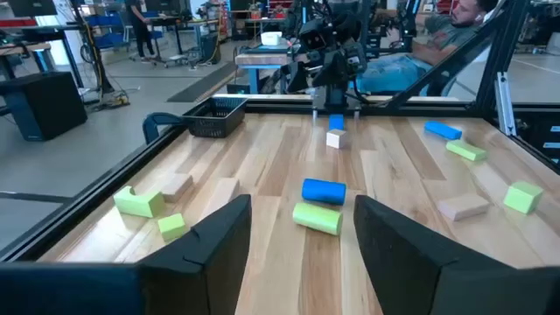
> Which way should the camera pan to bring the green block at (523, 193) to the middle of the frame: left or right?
right
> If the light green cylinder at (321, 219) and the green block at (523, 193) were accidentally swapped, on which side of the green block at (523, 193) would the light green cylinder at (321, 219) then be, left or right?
right
